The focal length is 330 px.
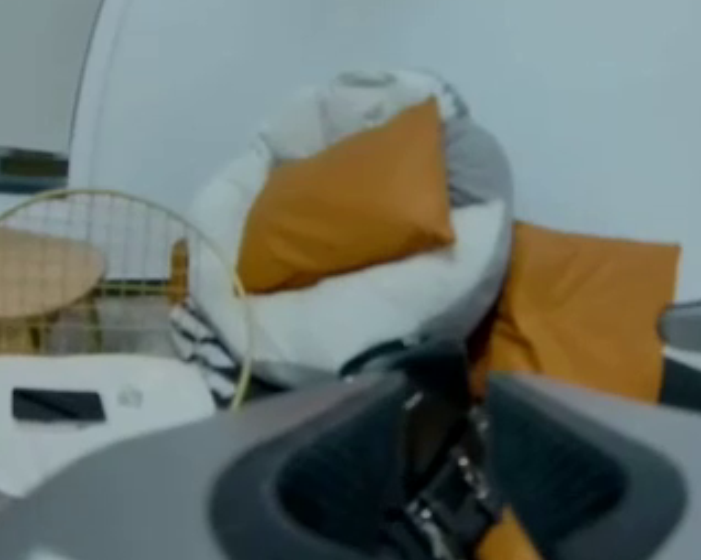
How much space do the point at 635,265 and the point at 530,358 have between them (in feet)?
0.910

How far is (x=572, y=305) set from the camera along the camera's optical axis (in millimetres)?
526

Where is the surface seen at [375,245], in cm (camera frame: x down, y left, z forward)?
(-5.7, -4.1, 55.9)

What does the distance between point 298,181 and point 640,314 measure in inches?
29.04

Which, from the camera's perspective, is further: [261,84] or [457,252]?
[261,84]

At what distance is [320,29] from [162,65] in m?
0.761

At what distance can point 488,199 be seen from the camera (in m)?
0.551

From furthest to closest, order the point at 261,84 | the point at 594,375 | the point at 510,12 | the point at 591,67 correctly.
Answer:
1. the point at 261,84
2. the point at 510,12
3. the point at 591,67
4. the point at 594,375

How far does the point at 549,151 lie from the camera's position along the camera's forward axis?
26.46 inches

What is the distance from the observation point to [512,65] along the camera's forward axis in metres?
0.714

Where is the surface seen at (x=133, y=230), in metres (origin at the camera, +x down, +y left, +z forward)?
(-0.181, 0.964, 1.413)

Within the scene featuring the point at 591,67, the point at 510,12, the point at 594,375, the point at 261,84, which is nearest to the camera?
the point at 594,375

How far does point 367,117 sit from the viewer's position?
30.09 inches

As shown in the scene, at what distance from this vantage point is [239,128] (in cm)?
145.5

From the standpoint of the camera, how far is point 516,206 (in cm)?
76.2

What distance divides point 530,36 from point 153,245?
1670 millimetres

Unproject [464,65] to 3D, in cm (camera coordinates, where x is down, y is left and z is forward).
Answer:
(-65.9, -32.4, 83.6)

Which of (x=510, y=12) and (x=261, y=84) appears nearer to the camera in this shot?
(x=510, y=12)

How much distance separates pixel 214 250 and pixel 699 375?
102.9 centimetres

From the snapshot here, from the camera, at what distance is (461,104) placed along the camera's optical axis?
0.672 meters

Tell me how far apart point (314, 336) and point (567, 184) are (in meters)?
0.658

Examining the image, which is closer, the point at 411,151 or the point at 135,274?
the point at 411,151

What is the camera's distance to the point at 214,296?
2.559 ft
